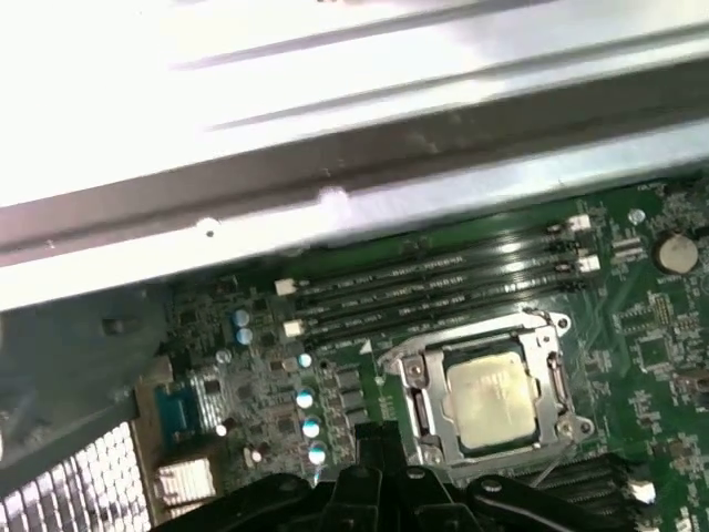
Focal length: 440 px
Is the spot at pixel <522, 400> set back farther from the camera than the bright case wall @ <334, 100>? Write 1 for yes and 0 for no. 0
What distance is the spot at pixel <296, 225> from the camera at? Roughly 7.9 cm from the viewpoint.
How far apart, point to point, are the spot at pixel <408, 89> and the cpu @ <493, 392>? The distance is about 17.6 cm.
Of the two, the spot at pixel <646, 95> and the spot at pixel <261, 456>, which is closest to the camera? The spot at pixel <646, 95> is in front.
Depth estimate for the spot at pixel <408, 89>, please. Approximately 25.7 cm.
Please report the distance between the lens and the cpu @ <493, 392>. Roughly 22.0 cm from the viewpoint.
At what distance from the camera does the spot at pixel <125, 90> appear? About 25.1 cm.
